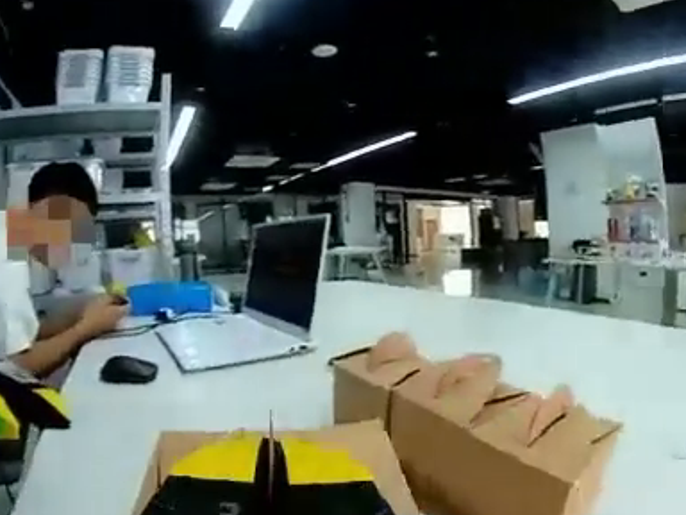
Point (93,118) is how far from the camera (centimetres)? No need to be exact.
188 centimetres

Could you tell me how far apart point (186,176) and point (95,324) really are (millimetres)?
4979 millimetres

